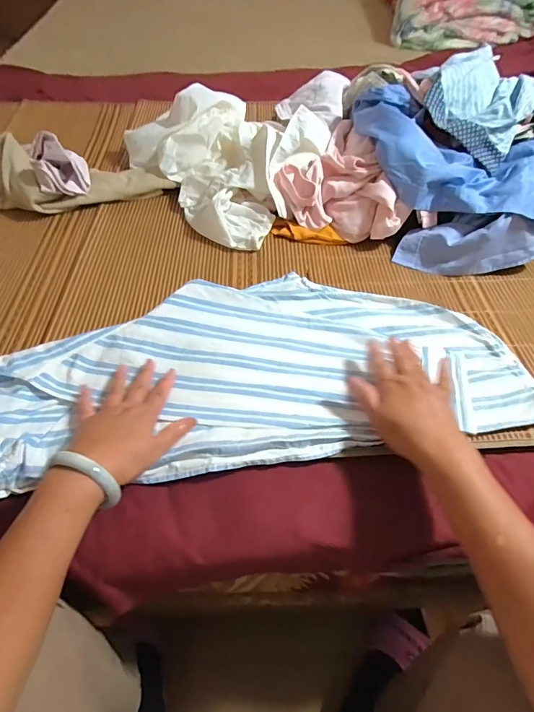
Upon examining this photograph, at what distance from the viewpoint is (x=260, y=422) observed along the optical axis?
47.3cm

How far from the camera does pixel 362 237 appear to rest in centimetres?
69.9

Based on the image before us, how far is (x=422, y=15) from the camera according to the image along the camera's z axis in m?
1.173

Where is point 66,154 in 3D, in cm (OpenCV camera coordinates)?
(-34.6, -34.9, 69.9)

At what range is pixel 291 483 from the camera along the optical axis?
1.452ft

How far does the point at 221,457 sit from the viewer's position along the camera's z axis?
44.4cm

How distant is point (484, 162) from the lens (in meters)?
0.666

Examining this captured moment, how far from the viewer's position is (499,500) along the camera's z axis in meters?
0.350

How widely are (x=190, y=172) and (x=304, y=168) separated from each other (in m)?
0.220

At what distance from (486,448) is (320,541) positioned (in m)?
0.220

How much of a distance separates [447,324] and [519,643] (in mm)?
385

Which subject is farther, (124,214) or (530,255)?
(124,214)

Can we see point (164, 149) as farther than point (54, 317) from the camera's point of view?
Yes

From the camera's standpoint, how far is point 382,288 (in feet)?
2.144

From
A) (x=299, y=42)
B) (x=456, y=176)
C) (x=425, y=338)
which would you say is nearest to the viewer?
(x=425, y=338)

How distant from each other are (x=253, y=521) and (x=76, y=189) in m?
0.642

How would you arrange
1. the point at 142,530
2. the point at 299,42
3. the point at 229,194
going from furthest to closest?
the point at 299,42 > the point at 229,194 > the point at 142,530

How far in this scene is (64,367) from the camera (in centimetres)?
51.8

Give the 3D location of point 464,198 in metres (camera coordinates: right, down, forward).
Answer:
(0.302, -0.242, 0.619)

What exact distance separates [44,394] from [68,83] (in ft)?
3.265

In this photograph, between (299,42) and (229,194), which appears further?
(299,42)

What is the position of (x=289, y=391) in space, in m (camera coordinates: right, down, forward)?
(0.028, 0.044, 0.508)

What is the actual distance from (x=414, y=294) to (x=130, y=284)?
1.492ft
